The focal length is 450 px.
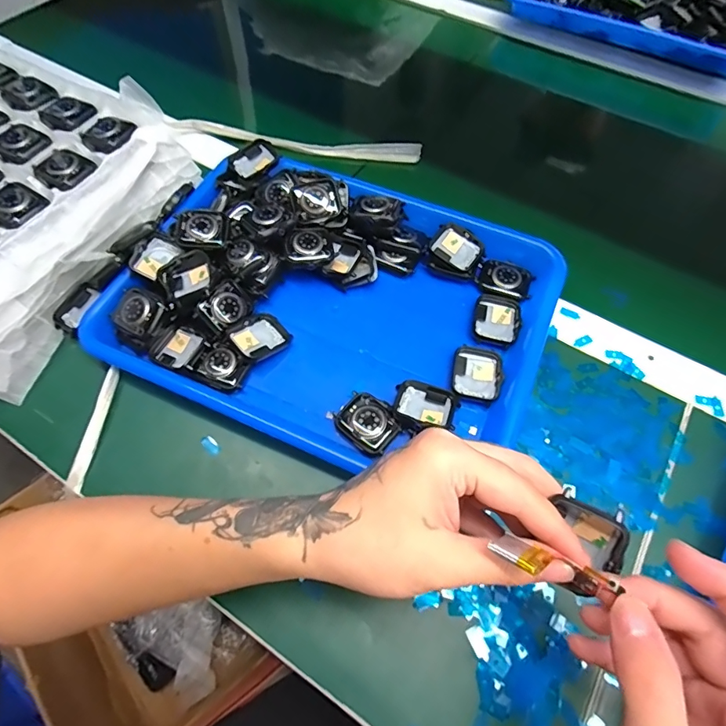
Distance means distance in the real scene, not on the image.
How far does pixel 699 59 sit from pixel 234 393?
661mm

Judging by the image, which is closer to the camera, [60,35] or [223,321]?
[223,321]

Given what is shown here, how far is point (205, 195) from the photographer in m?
0.411

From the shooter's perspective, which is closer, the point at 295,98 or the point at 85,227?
the point at 85,227

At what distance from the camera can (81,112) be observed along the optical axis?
0.396m

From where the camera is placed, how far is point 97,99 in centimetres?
40.8

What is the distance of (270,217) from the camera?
0.373 meters

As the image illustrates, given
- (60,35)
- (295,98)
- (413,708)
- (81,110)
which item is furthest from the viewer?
(295,98)

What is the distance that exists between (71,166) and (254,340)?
0.210 metres

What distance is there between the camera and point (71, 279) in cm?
37.2

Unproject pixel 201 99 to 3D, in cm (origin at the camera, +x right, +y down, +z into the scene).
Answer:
(-32.5, -52.8, 90.0)

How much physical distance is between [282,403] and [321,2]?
765 millimetres

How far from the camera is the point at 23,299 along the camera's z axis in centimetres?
33.7

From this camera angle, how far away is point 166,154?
0.395 metres

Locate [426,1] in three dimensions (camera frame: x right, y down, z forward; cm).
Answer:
(8.9, -50.6, 62.7)

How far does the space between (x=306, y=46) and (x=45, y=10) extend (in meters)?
0.399

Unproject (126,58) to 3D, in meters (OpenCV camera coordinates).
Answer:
(-0.406, -0.523, 0.770)

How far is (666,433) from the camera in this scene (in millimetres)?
334

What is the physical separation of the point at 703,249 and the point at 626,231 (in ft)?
0.504

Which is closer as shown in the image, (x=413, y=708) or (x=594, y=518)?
(x=594, y=518)

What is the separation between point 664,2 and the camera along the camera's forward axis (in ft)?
1.826

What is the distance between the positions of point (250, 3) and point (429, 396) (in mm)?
878

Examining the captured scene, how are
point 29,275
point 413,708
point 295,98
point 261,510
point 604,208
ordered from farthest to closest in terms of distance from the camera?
point 295,98 > point 604,208 > point 29,275 > point 413,708 > point 261,510
